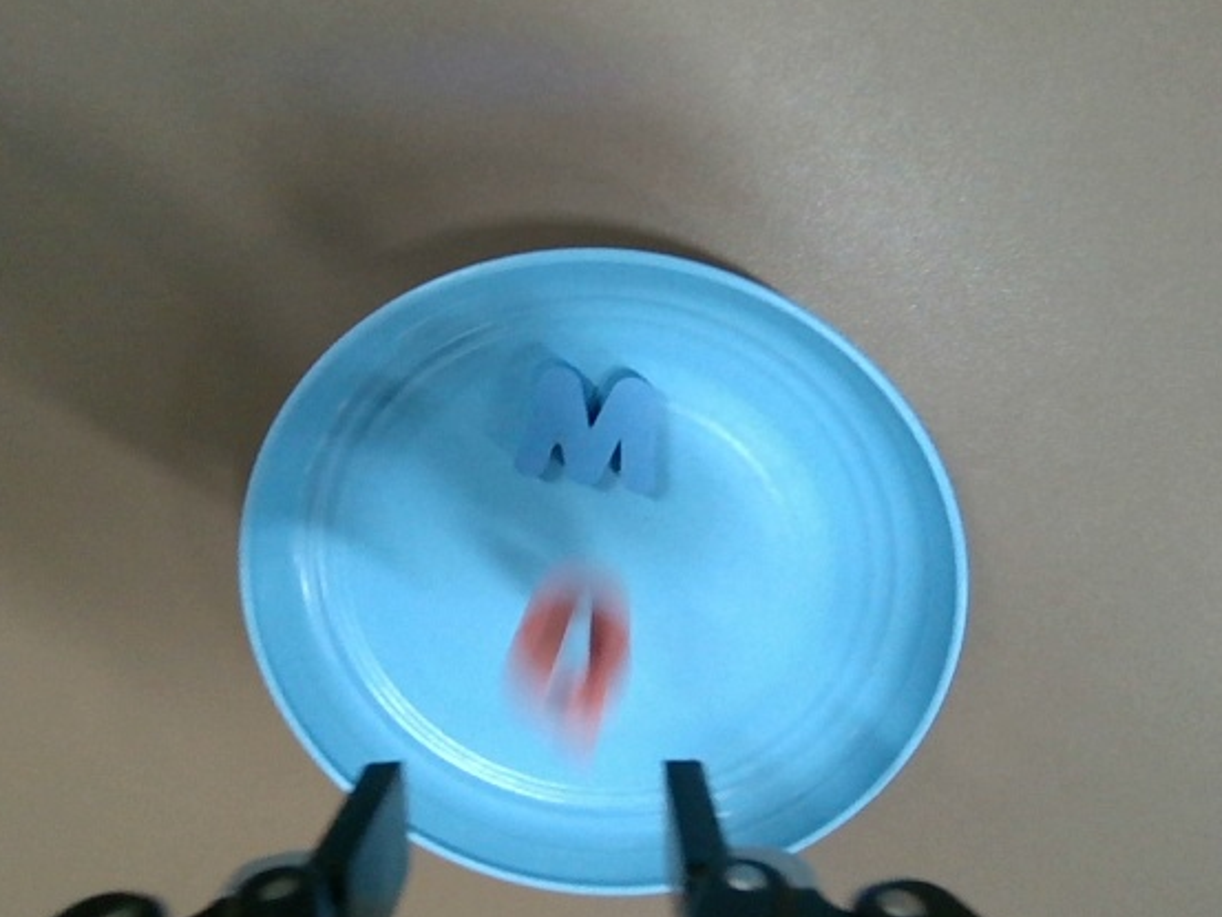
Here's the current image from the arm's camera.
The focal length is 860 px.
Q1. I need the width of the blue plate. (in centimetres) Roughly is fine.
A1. Approx. 19cm

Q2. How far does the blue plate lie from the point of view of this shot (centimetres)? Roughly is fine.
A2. Approx. 25cm

